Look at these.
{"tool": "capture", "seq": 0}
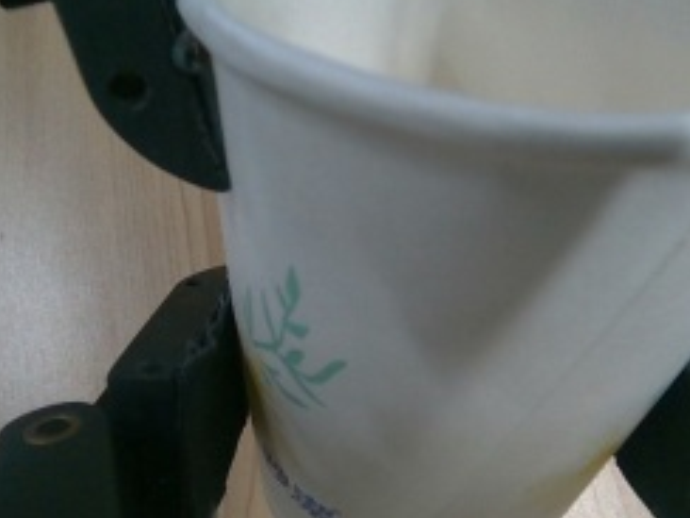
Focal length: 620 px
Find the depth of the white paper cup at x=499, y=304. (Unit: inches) 1.8
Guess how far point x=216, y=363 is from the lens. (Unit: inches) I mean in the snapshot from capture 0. 3.0
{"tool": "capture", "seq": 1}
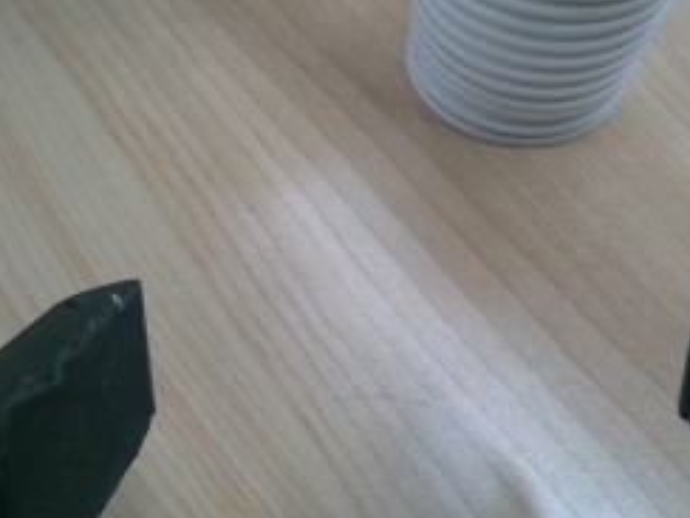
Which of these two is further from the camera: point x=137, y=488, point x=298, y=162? point x=298, y=162
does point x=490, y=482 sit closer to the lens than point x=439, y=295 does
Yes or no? Yes
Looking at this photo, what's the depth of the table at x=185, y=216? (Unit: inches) 7.1
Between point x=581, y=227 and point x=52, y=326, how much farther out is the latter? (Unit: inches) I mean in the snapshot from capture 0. 5.5
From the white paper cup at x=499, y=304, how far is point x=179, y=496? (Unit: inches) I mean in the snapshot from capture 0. 1.7
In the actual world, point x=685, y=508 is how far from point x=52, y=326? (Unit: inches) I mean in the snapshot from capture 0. 6.6
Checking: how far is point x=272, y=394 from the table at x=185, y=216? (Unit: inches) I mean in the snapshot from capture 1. 2.4
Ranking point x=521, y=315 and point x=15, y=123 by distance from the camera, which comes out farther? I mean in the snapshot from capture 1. point x=15, y=123
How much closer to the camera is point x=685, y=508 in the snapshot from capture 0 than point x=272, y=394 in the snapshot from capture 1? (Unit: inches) 3.4
